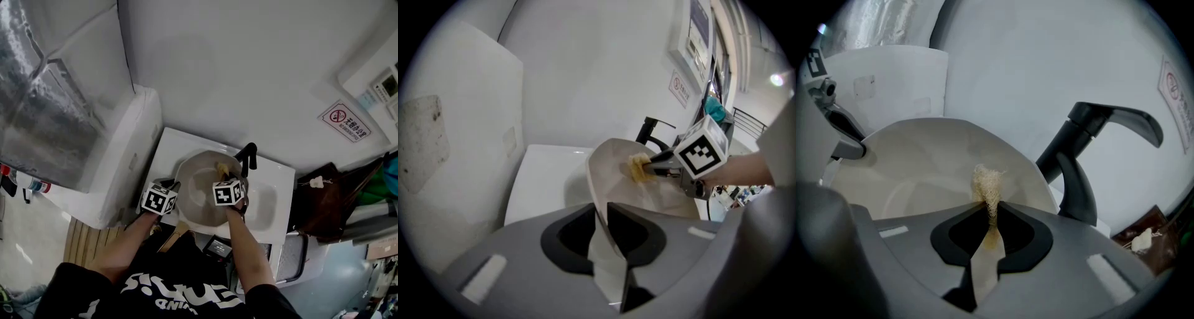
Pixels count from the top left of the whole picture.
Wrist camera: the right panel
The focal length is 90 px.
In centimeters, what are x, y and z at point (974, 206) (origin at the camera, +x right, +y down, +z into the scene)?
(-2.3, 5.3, 9.1)

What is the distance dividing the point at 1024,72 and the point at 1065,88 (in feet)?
0.289

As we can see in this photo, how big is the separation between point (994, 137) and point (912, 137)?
0.448 ft

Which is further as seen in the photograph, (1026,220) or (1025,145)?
(1025,145)

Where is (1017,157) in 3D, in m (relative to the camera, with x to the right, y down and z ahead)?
(0.029, 0.000, 0.123)

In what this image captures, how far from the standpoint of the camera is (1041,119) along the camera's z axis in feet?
0.596

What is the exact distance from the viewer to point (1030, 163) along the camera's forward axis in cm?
11.4

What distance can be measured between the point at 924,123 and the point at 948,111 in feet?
0.725

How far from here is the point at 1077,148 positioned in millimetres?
87

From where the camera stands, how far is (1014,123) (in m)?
0.215

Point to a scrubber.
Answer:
(986, 183)

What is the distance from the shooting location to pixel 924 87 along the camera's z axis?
8.08 inches

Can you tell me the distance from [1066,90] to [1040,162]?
15.2 cm

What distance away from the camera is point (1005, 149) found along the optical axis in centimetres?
13.2

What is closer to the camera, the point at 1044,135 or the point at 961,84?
the point at 1044,135

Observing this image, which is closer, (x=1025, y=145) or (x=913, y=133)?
(x=913, y=133)

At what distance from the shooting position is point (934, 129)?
0.443 feet

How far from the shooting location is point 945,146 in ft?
0.495
